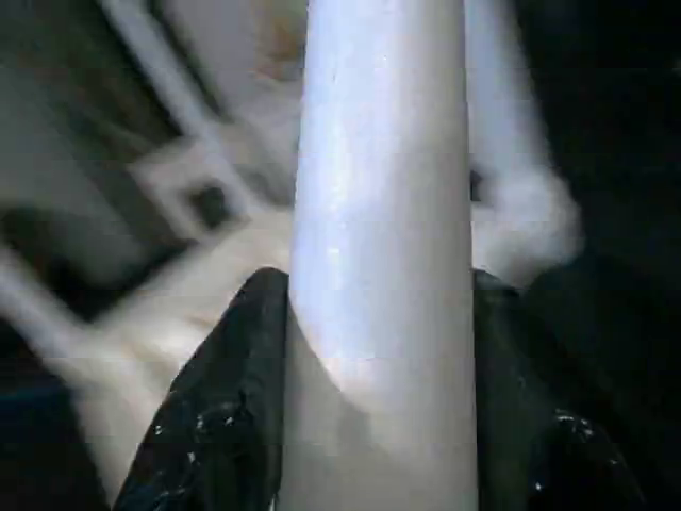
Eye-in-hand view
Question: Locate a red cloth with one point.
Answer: I don't see the red cloth anywhere in the frame.

